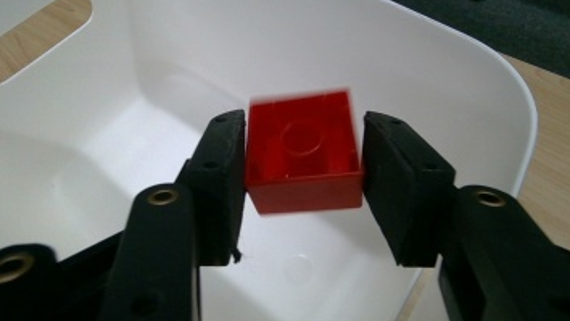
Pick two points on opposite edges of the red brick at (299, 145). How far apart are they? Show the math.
Real size ≈ 3.4 cm
Opposite edges: (294, 98), (307, 210)
Size in the image = √((307 - 294)² + (210 - 98)²) = 113 px
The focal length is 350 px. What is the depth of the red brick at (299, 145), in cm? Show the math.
Depth = focal length · real size / size in the image = 350 · 3.4 / 113 = 10.5 cm
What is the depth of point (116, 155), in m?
0.28
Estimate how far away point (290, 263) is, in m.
0.23
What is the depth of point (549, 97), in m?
0.30
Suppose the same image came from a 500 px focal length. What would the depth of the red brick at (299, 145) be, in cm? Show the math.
Depth = focal length · real size / size in the image = 500 · 3.4 / 113 = 15.0 cm
